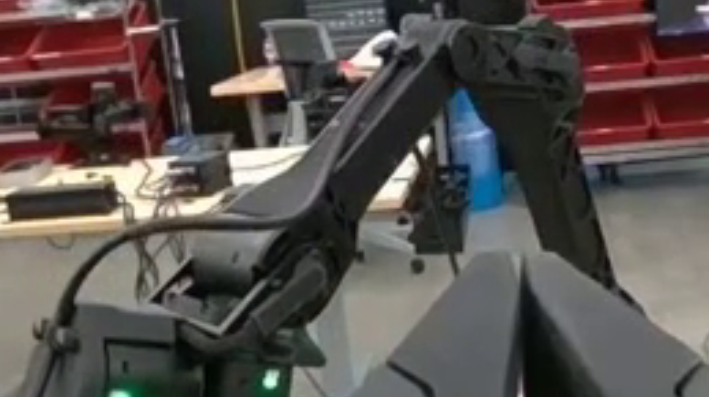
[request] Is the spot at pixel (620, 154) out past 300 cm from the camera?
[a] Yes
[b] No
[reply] [a] Yes
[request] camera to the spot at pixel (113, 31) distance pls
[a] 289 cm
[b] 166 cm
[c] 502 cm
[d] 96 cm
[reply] [c] 502 cm
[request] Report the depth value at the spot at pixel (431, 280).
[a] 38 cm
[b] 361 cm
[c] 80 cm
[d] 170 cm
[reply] [b] 361 cm
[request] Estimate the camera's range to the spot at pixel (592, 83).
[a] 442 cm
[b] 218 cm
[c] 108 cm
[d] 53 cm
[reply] [a] 442 cm
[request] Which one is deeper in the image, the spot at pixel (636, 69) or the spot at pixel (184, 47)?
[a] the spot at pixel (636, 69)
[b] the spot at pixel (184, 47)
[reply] [b] the spot at pixel (184, 47)
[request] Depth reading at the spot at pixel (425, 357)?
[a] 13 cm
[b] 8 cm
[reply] [b] 8 cm
